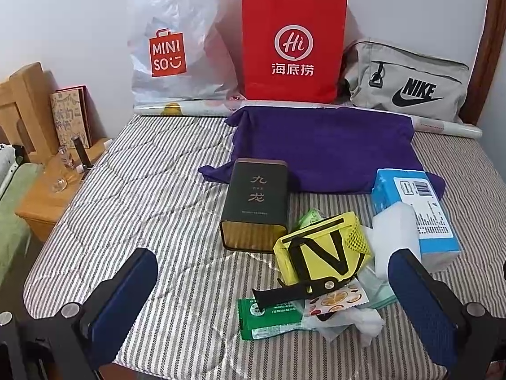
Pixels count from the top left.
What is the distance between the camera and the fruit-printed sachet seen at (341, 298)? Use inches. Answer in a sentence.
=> The fruit-printed sachet seen at (341, 298) lies at roughly 9.9 inches from the camera.
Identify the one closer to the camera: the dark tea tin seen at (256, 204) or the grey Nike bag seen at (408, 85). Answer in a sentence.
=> Of the dark tea tin seen at (256, 204) and the grey Nike bag seen at (408, 85), the one in front from the camera's view is the dark tea tin.
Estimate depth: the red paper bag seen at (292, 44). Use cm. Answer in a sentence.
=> The red paper bag seen at (292, 44) sits 56.6 centimeters from the camera.
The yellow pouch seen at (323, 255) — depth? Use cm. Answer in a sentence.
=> Measured from the camera, the yellow pouch seen at (323, 255) is 29.9 centimeters away.
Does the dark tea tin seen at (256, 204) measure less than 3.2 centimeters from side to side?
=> no
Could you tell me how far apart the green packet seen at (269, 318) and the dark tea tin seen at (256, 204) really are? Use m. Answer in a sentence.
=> Between the green packet seen at (269, 318) and the dark tea tin seen at (256, 204), the distance is 0.138 meters.
